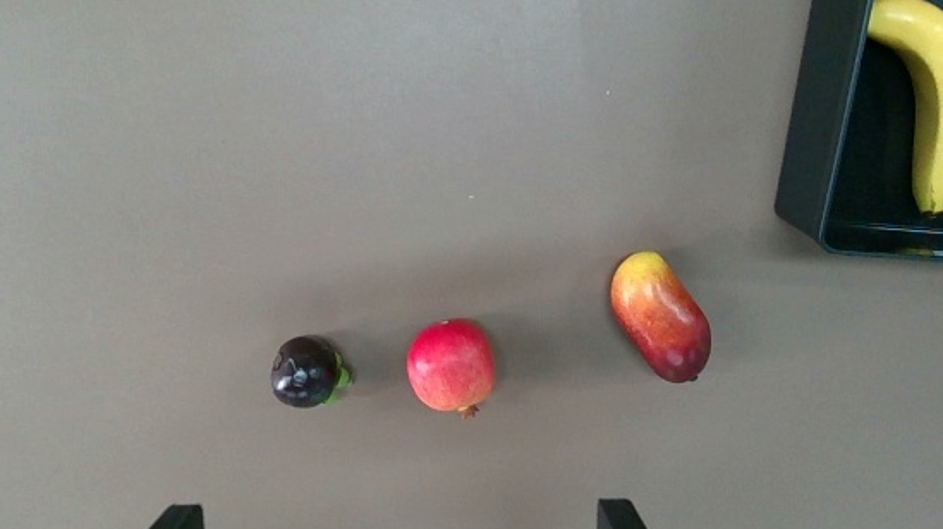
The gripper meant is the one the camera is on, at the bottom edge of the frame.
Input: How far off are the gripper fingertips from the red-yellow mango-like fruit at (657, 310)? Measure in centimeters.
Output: I'd put it at 43.1 centimeters.
